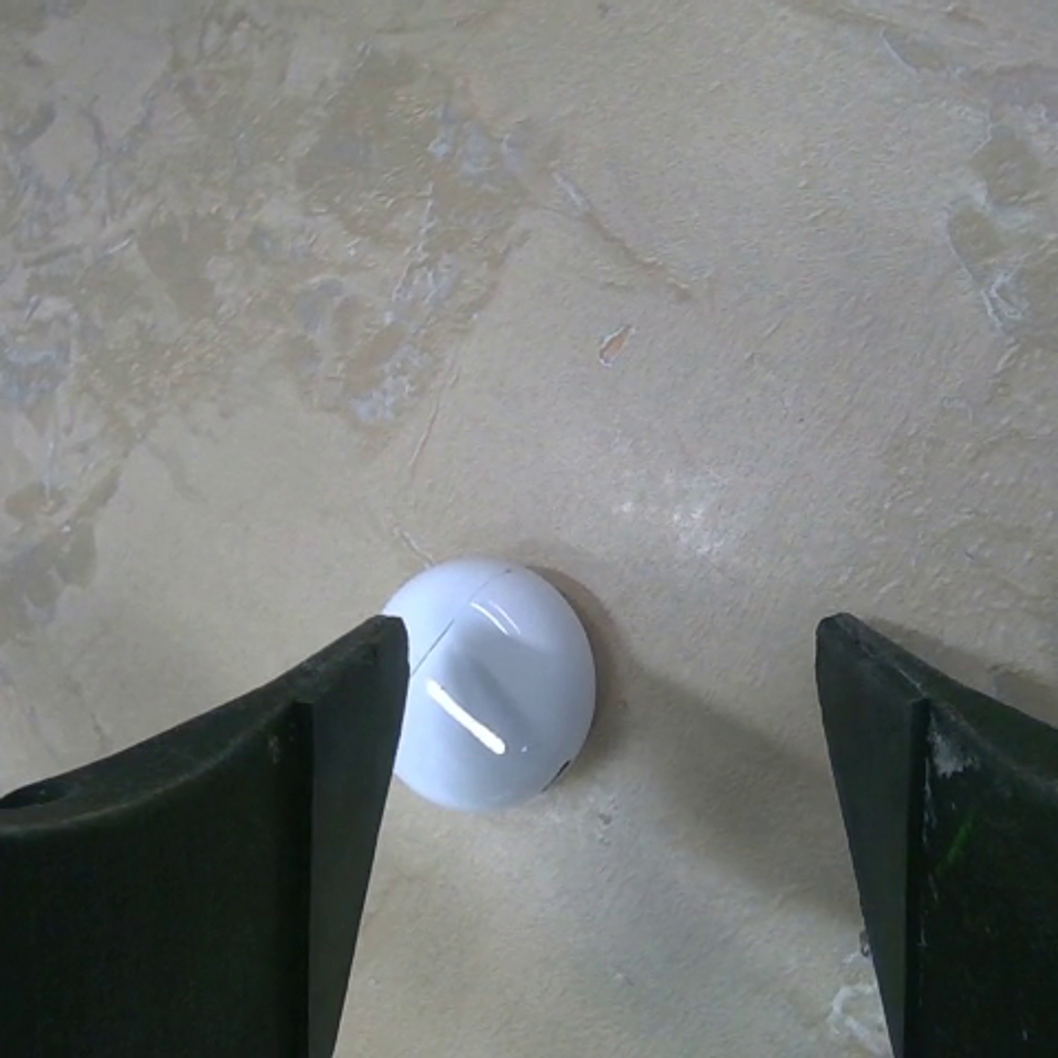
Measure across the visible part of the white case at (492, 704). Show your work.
Physical span: about 4.7 cm
Endpoints: (483, 559), (500, 807)
Span in the image = sqrt((500 - 483)^2 + (807 - 559)^2) = 249 px
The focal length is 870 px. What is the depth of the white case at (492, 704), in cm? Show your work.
Distance = focal length * physical span / span in the image = 870 * 4.7 / 249 = 16.4 cm
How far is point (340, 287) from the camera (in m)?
0.210
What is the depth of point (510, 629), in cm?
15.9
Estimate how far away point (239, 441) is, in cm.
22.1
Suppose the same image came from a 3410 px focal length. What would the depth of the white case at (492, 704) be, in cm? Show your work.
Distance = focal length * physical span / span in the image = 3410 * 4.7 / 249 = 64.4 cm
